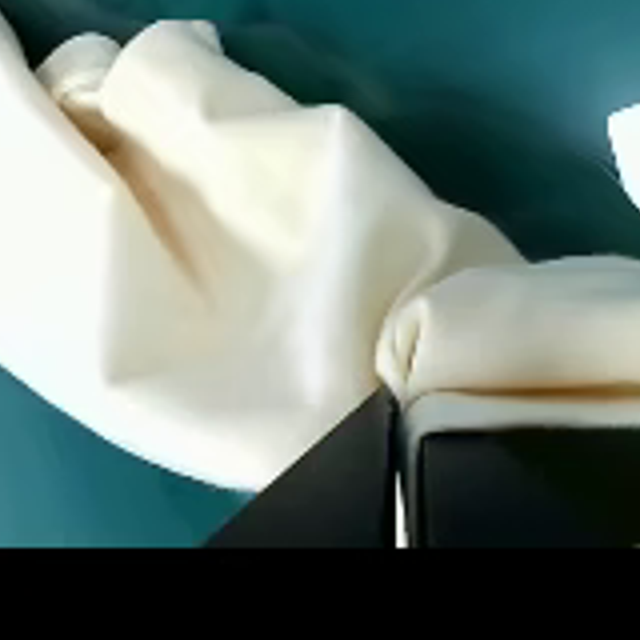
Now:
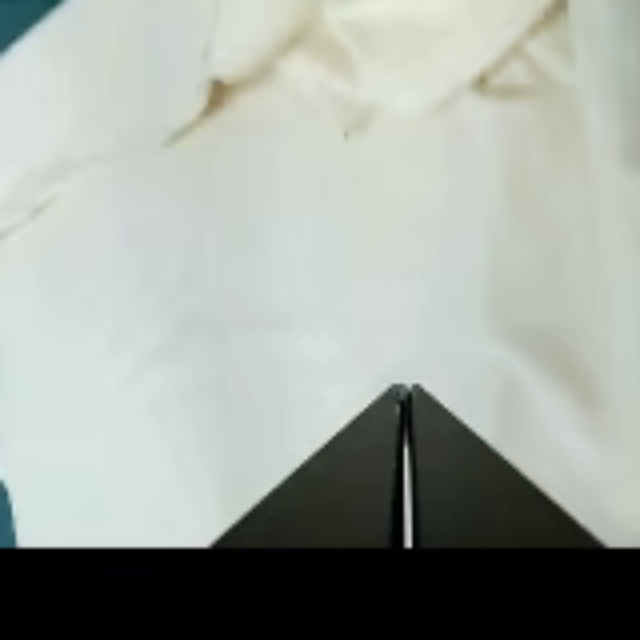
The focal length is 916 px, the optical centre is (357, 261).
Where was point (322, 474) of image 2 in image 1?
on the gripper
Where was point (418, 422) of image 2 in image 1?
on the gripper
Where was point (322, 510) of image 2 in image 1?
on the gripper
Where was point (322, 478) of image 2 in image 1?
on the gripper
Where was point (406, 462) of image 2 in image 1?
on the gripper
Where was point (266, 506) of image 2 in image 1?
on the gripper
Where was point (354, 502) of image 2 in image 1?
on the gripper
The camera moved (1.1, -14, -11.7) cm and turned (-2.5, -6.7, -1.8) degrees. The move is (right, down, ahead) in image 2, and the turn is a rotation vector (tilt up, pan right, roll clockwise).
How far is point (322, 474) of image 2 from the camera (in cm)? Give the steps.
In image 1: it moves with the camera, so can't triangulate
Estimated depth ≈ 12.6 cm
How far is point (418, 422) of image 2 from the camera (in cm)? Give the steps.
In image 1: it moves with the camera, so can't triangulate
Estimated depth ≈ 14.5 cm
